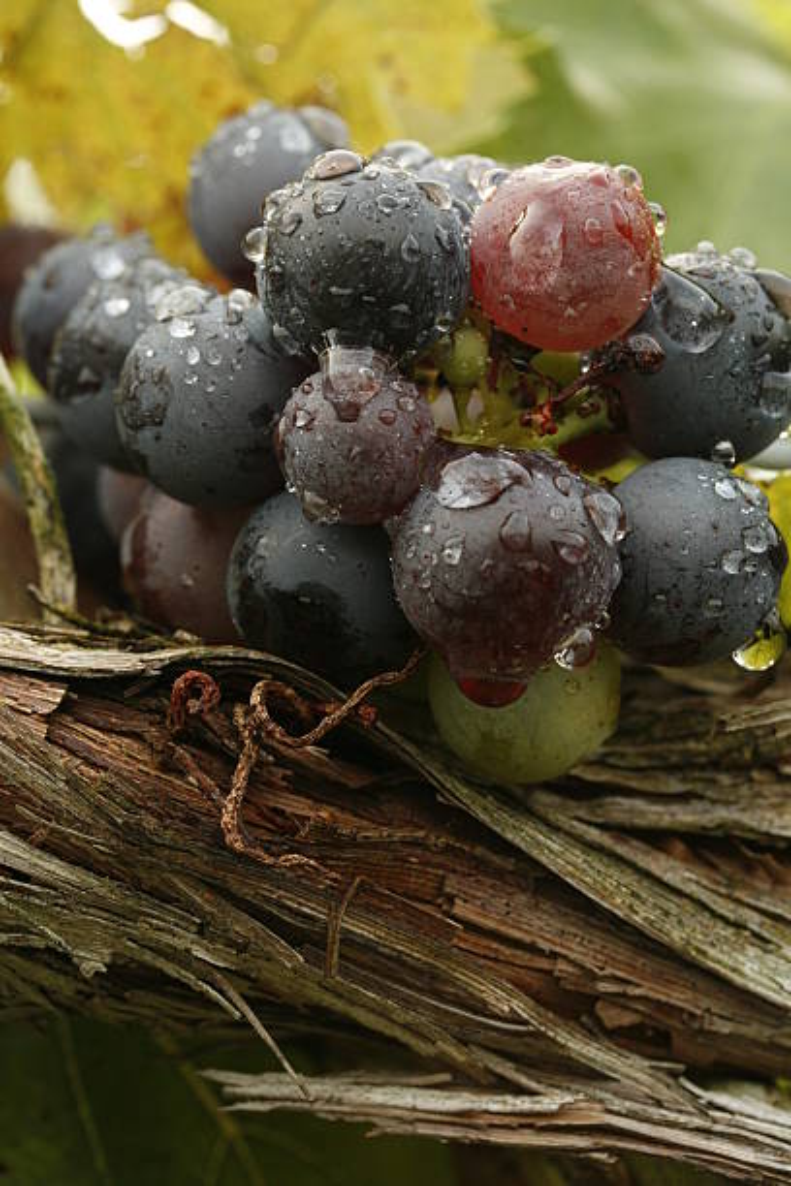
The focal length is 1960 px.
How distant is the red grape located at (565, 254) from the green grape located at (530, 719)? About 3.4 centimeters
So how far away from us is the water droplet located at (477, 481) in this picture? About 12.9 centimeters
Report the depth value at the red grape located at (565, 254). About 13.2 centimeters
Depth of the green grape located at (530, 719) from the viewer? About 14.2 centimeters
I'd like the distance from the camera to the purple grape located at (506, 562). About 12.7 centimeters
